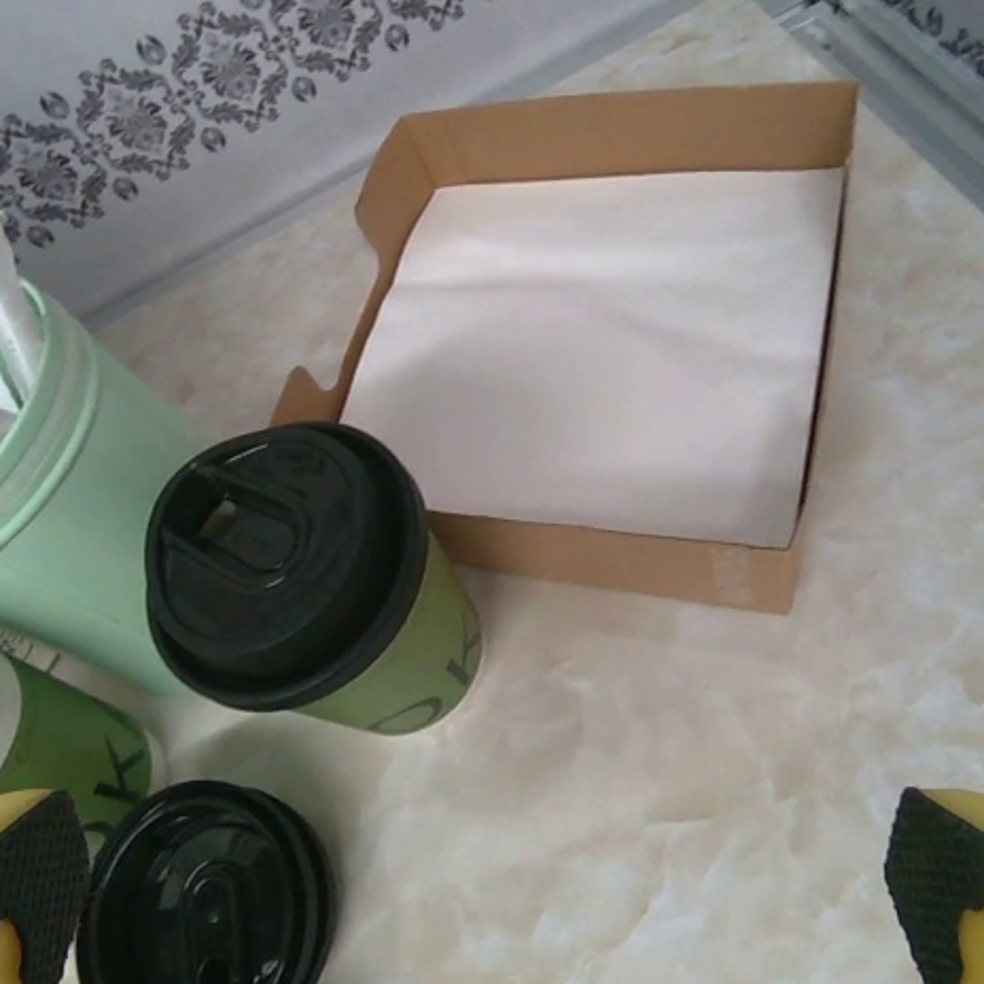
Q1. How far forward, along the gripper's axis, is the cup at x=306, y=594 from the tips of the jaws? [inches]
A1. 4.8

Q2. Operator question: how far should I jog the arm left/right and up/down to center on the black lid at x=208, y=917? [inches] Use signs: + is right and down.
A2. -3.8, 7.2

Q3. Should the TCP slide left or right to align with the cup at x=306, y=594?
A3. left

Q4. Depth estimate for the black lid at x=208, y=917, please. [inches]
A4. 11.5

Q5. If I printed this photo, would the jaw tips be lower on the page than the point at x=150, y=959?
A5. no

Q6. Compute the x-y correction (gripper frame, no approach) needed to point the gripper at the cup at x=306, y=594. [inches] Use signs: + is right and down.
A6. -1.8, 1.6

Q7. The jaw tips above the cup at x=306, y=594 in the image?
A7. no

